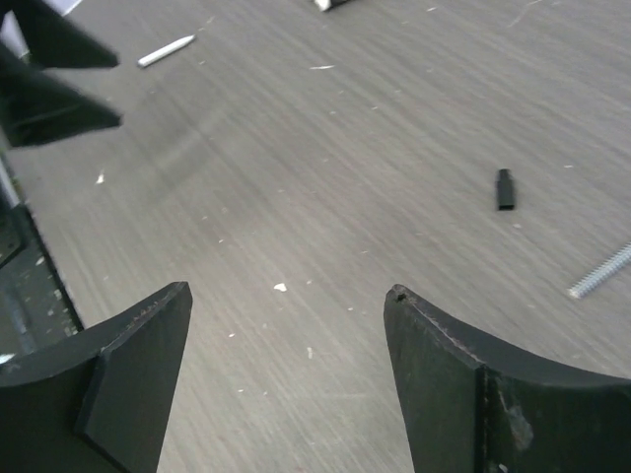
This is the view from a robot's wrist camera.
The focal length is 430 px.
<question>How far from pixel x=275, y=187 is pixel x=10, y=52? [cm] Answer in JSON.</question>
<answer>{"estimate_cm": 23.6}</answer>
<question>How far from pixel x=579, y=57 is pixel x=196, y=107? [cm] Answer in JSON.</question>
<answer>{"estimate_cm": 38.4}</answer>
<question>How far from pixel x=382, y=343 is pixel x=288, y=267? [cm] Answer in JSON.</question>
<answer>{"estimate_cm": 10.8}</answer>
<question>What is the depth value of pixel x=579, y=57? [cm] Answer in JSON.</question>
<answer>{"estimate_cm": 37.9}</answer>
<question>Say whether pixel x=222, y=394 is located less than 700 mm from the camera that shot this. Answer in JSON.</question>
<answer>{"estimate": true}</answer>
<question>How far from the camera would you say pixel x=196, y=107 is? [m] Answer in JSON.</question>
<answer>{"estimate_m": 0.493}</answer>
